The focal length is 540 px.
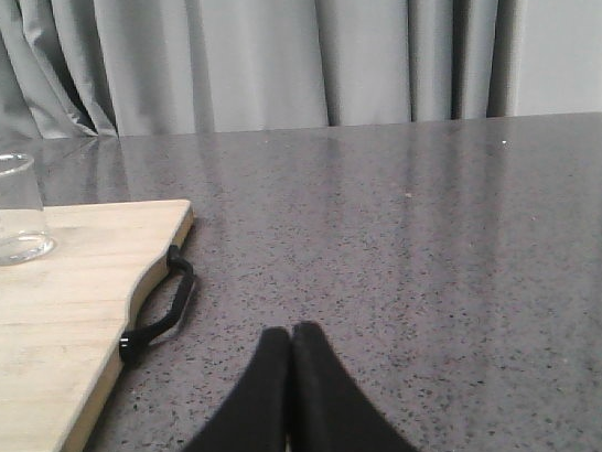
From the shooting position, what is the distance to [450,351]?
0.271 m

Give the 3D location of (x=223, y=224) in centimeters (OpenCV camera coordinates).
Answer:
(-6.3, -0.1, 43.9)

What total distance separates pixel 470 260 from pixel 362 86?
42.0cm

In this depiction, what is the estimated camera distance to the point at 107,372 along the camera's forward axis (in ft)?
0.820

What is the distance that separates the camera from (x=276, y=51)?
0.697 meters

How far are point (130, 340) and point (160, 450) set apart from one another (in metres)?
0.065

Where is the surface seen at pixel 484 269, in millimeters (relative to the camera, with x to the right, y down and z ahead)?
(116, 28, 345)

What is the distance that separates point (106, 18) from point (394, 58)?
1.215ft

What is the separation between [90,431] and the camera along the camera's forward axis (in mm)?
229

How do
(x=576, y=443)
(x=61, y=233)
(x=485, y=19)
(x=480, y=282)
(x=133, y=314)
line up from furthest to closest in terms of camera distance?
1. (x=485, y=19)
2. (x=61, y=233)
3. (x=480, y=282)
4. (x=133, y=314)
5. (x=576, y=443)

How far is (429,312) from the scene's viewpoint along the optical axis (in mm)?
304

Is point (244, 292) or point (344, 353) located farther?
point (244, 292)

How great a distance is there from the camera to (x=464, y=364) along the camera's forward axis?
26.2cm

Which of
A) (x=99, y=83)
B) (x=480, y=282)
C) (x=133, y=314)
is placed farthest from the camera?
(x=99, y=83)

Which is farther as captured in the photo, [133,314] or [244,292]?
[244,292]

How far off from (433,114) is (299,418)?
68.4cm

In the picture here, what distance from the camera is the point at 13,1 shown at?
0.675m

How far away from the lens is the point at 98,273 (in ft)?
1.083

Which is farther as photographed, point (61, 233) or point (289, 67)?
point (289, 67)

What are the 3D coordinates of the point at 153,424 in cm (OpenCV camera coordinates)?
(-6.4, 8.6, 23.7)

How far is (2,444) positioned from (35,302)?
11.1 centimetres

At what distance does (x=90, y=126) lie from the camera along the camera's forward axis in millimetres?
753

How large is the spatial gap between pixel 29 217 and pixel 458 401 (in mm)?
282
